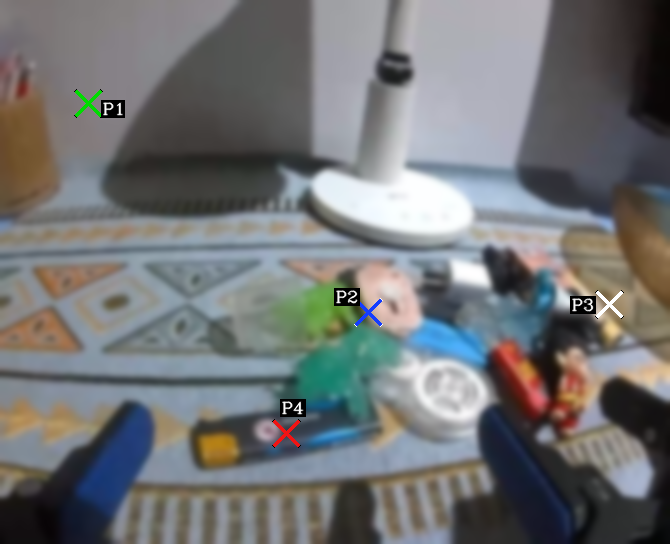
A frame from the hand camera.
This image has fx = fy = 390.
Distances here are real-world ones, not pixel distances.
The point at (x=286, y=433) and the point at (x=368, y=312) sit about 82 mm from each other.
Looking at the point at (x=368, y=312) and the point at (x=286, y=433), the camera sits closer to the point at (x=286, y=433).
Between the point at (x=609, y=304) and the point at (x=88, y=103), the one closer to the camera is the point at (x=609, y=304).
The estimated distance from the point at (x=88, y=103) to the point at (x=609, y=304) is 570 mm.
